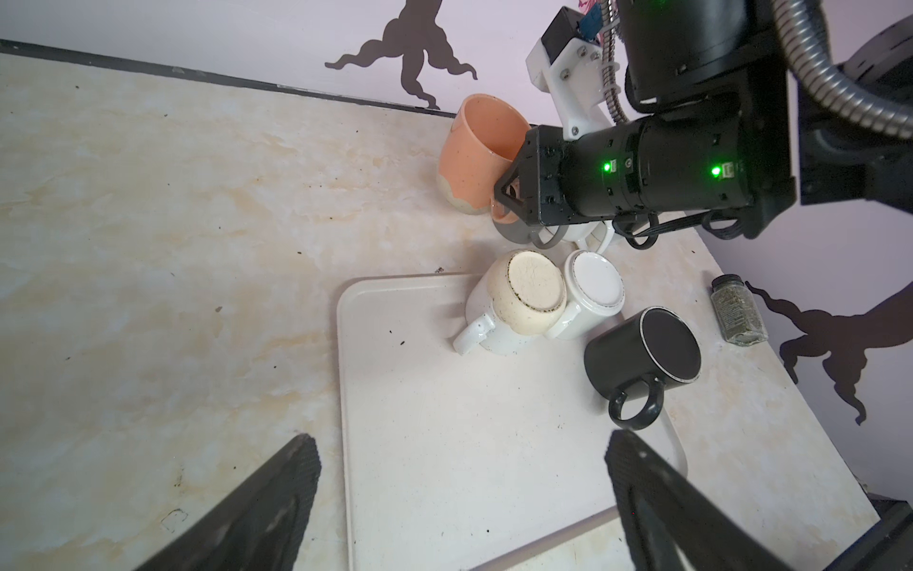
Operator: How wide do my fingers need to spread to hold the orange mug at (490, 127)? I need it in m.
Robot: 0.070 m
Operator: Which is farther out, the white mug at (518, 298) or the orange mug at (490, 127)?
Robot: The orange mug, I'd say.
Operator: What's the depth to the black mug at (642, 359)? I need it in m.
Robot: The camera is 0.333 m from the black mug at (642, 359).
